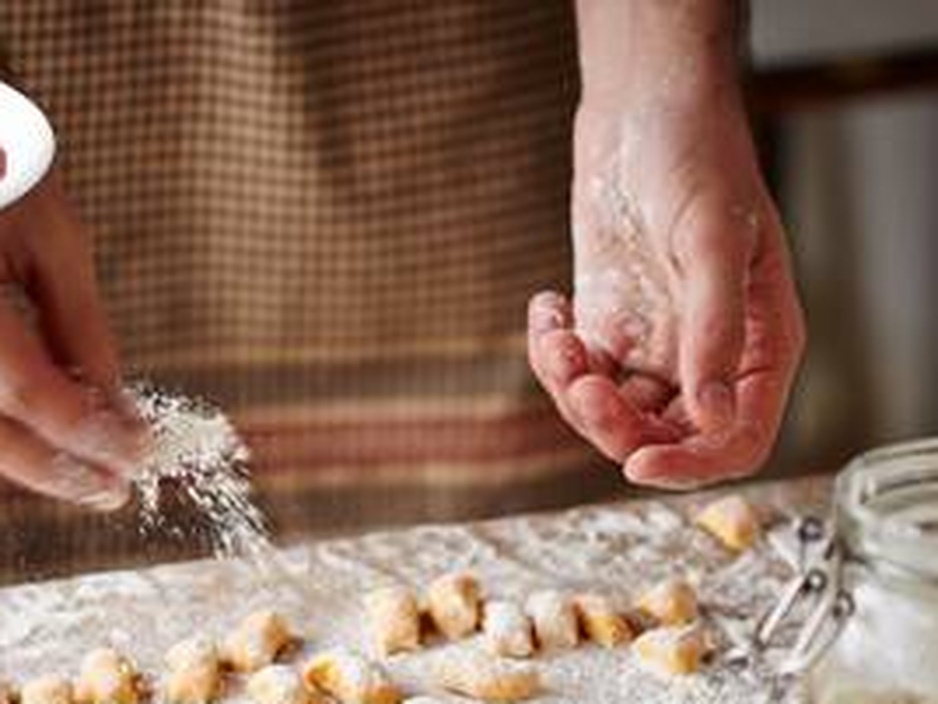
Question: Okay, and how long is the dough piece seen at (488, 677)? No need to be exact. Don't use digits.
Answer: Four centimetres.

Question: camera to the dough piece seen at (488, 677) distance pls
No need to be exact. Don't use digits.
Answer: One hundred twenty centimetres.

Question: narrower than 4 centimetres, the dough piece seen at (488, 677)?
Answer: Yes.

